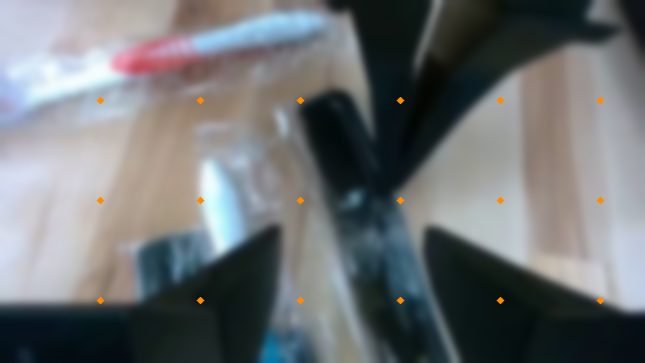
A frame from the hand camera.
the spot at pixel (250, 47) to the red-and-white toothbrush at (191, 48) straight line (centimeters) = 2.5
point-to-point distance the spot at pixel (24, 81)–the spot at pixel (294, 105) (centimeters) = 10.3
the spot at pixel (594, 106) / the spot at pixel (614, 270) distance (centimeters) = 8.3
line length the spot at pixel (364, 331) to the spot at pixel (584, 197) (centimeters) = 12.2
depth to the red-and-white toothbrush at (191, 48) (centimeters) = 13.8
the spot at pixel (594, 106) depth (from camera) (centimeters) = 16.8
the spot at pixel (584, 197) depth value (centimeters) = 15.2
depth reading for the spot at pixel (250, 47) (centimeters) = 14.6
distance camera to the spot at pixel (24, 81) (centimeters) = 12.2
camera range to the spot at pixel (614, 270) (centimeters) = 14.4
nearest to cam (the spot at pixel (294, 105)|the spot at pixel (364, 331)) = spot at pixel (364, 331)
